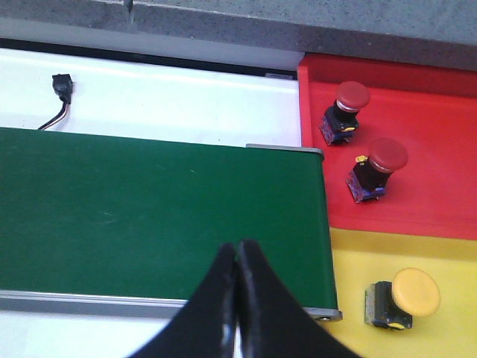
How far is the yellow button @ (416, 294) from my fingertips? 22.9 centimetres
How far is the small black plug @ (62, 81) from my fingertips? 42.6 centimetres
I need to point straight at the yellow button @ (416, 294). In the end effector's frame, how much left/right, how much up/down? right by 13.6 centimetres, down by 12.1 centimetres
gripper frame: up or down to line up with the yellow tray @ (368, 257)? down
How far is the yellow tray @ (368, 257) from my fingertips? 30.1 centimetres
